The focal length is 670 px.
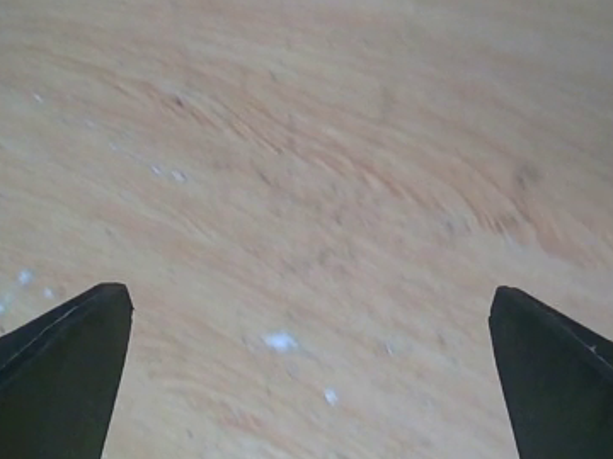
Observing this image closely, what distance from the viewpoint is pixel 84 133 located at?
1.269 ft

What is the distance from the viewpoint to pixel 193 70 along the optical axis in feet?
1.158

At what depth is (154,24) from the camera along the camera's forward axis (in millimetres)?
372

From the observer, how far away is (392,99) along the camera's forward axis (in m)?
0.294

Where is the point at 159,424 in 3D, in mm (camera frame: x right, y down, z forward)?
(-75, 96, 330)

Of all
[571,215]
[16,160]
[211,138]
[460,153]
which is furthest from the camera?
[16,160]

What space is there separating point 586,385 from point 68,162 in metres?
0.353

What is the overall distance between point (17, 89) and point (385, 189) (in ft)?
0.874

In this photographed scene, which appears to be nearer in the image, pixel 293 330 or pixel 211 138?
pixel 293 330

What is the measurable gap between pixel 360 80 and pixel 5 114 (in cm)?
24.9

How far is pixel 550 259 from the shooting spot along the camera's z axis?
252 millimetres

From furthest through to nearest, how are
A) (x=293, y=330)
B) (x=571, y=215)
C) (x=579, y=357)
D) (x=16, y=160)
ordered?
(x=16, y=160)
(x=293, y=330)
(x=571, y=215)
(x=579, y=357)

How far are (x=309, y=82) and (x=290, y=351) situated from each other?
127 millimetres

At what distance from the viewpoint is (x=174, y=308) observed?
1.104 feet

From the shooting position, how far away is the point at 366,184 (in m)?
0.294

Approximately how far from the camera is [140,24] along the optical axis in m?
0.377

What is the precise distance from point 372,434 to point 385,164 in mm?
116

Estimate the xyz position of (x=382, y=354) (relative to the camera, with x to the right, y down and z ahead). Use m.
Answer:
(0.030, 0.052, 0.280)

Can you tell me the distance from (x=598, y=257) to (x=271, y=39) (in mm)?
187

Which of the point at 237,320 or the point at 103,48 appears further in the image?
the point at 103,48

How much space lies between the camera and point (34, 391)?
10.3 centimetres

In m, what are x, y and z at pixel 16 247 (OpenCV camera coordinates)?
(-0.177, 0.010, 0.401)
